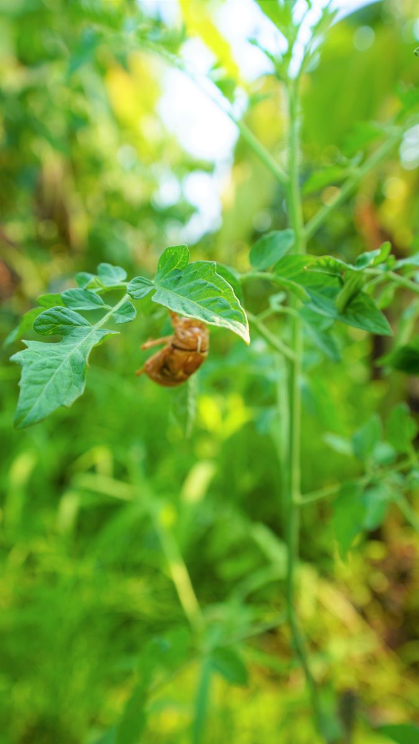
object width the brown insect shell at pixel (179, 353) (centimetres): 1.4
